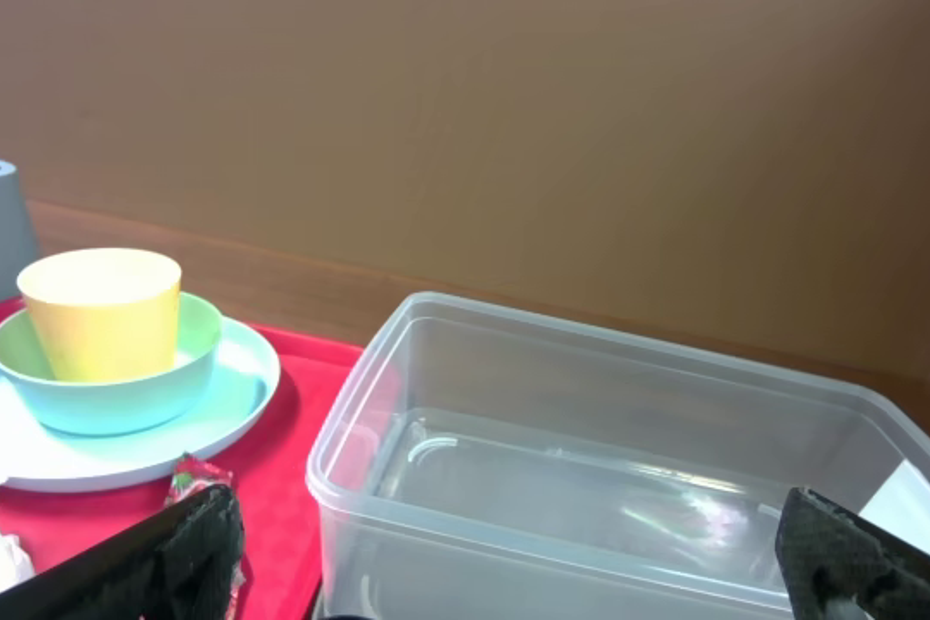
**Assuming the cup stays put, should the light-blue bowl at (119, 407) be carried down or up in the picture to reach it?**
Up

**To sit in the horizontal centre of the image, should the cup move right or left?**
Right

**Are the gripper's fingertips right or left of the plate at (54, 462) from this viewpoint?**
Right

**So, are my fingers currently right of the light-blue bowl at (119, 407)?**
Yes

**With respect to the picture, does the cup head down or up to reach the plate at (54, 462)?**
Down

